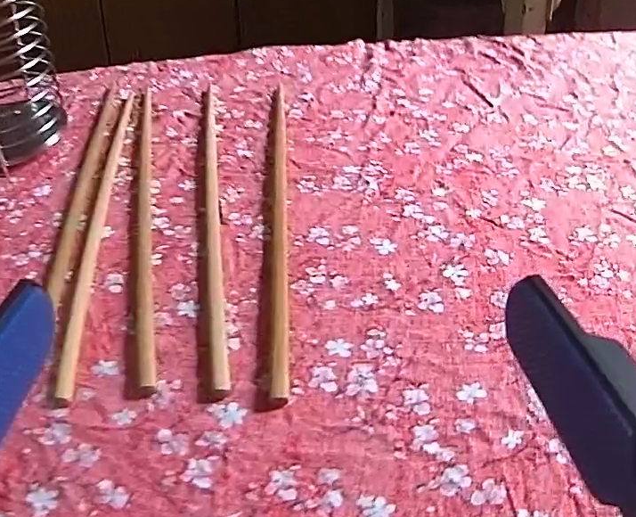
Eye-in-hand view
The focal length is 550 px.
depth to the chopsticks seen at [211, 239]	26.2 cm
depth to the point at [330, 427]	19.6 cm
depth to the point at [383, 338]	22.7 cm
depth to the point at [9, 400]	9.0 cm
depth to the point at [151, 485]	17.5 cm
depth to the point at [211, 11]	137.8 cm
